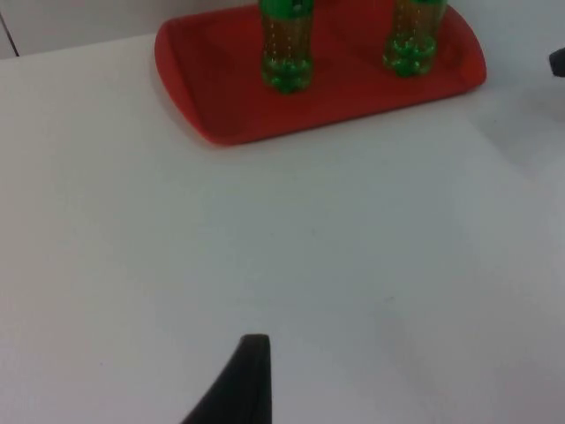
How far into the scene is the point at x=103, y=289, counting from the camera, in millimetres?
466 mm or so.
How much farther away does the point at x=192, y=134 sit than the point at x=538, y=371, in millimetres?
Roughly 172 mm.
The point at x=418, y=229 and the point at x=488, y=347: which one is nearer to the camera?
The point at x=488, y=347 is nearer the lens.
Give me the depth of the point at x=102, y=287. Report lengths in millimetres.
Somewhere near 467 mm.
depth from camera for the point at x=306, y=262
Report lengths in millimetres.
About 486 mm from the camera.
